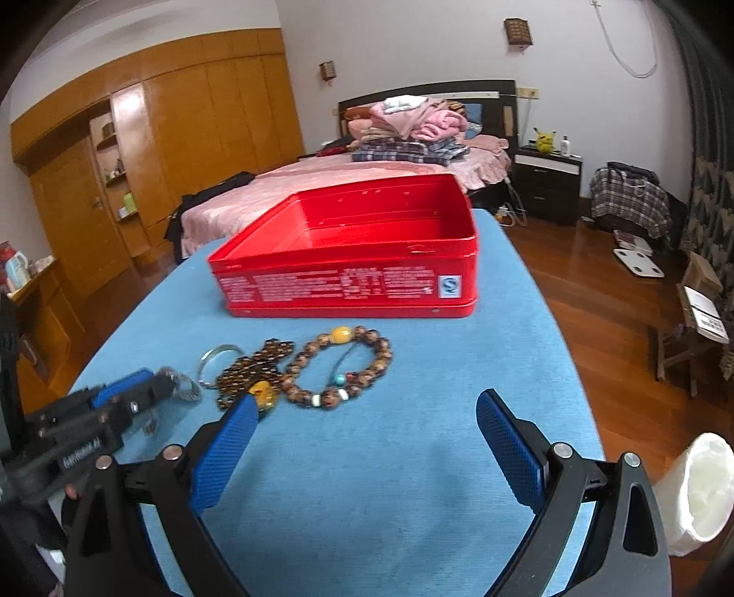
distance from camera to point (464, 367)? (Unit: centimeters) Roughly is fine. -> approx. 18 cm
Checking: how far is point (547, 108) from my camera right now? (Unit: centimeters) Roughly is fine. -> approx. 137 cm
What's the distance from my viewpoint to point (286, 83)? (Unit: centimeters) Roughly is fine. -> approx. 272 cm
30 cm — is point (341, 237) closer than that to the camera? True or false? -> false
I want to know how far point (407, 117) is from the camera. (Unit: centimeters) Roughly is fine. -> approx. 111 cm
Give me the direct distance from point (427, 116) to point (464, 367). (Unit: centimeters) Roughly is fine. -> approx. 134 cm
